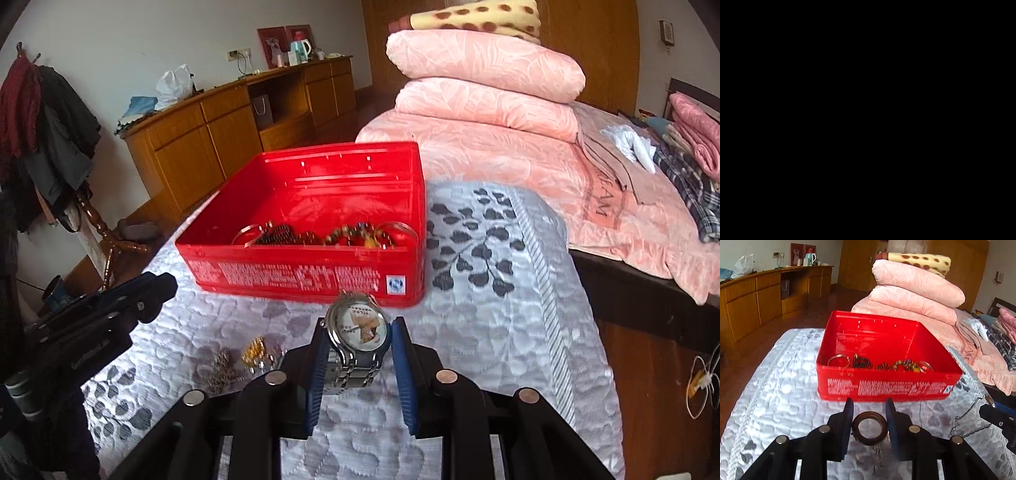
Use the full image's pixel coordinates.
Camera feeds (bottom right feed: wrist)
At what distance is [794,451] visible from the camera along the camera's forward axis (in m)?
0.061

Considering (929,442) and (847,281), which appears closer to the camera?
(929,442)

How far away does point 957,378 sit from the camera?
0.721ft

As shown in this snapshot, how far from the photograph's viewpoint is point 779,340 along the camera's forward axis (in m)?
0.332

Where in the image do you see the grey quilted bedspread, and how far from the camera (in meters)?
(780,392), 0.207 meters

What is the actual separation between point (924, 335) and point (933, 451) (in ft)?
1.154

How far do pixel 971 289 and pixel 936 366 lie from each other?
358.2 cm

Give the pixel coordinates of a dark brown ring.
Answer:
(870, 429)

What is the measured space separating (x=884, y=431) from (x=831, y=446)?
54 mm

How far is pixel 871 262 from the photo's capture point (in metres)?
3.180

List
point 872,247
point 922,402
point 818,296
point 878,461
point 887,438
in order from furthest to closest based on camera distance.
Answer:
1. point 872,247
2. point 818,296
3. point 922,402
4. point 887,438
5. point 878,461

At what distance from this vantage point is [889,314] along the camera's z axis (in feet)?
2.631

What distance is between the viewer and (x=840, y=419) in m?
0.090

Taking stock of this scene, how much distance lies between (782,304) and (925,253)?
299.2cm

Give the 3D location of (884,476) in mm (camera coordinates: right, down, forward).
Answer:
(20, 141, 133)

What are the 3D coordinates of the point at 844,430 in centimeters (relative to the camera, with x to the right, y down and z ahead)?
(-1.5, 4.3, 8.1)

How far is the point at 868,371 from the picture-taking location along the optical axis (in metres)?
0.186

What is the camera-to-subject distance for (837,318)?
36.1 cm

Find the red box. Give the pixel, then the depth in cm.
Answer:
[885, 386], 20.6 cm

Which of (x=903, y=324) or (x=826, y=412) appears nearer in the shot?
(x=826, y=412)
